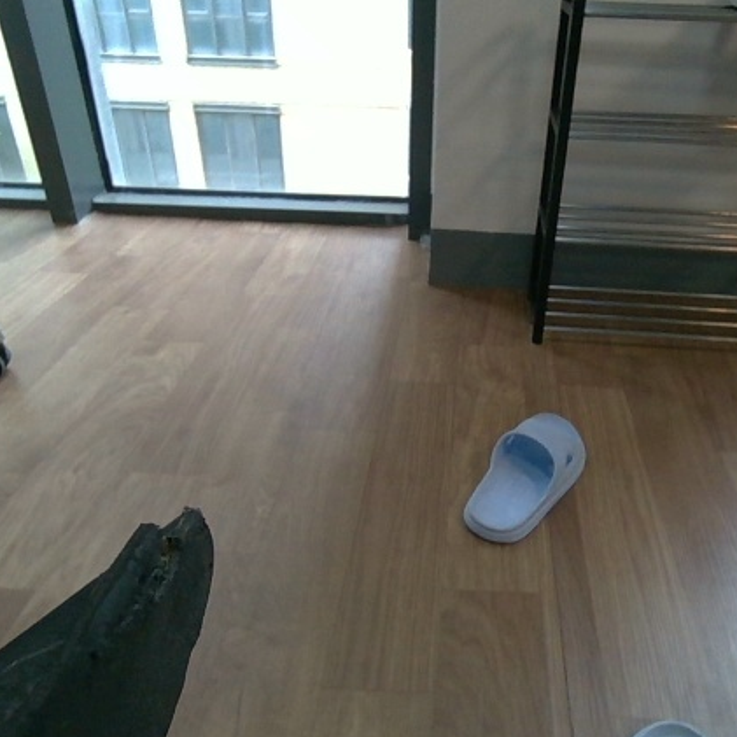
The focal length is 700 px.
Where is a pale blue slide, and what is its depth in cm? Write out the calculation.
Location: (538, 461)
Edge pixels: (493, 452), (553, 505)
Apparent span = √((553 - 493)² + (505 - 452)²) = 80 px
True span ≈ 10.3 cm
Distance from the camera = focal length · true span / apparent span = 700 · 10.3 / 80 = 90.1 cm
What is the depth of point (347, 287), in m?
1.36
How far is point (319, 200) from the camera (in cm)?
174.7
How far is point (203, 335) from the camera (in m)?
1.19
